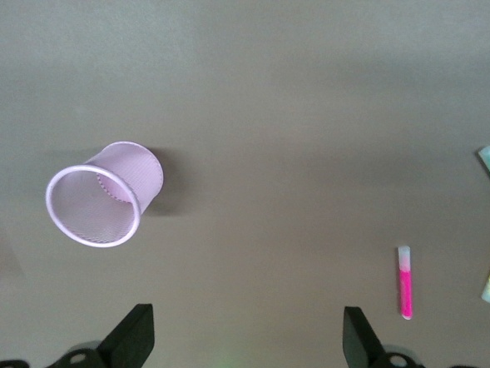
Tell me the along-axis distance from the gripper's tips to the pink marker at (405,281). It's 30.2 centimeters.
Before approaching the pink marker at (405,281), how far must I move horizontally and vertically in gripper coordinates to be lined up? You'd move 21.1 centimeters to the right and 8.0 centimeters down.
